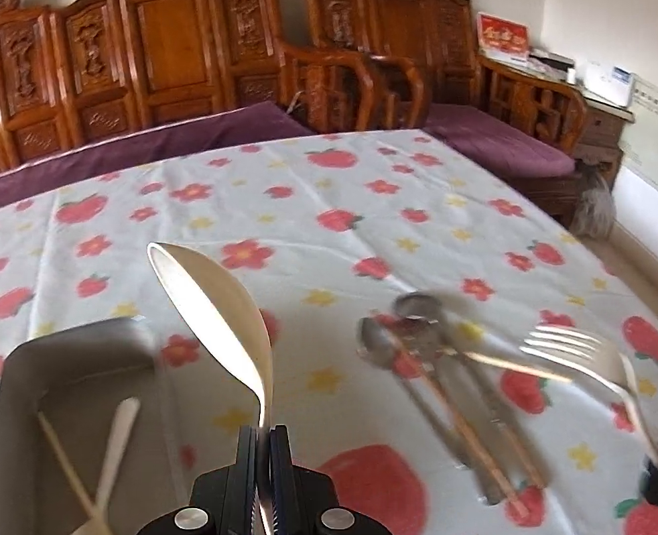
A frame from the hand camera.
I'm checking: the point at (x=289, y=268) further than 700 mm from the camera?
No
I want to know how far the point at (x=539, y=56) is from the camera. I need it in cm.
The depth is 150.9 cm.
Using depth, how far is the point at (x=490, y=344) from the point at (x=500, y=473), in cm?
I'd say 12.7 cm.
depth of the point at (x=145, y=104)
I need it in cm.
Somewhere near 110.1 cm.
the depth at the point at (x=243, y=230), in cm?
It's about 45.9 cm away.
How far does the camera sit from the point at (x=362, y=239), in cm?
Approximately 45.9 cm.
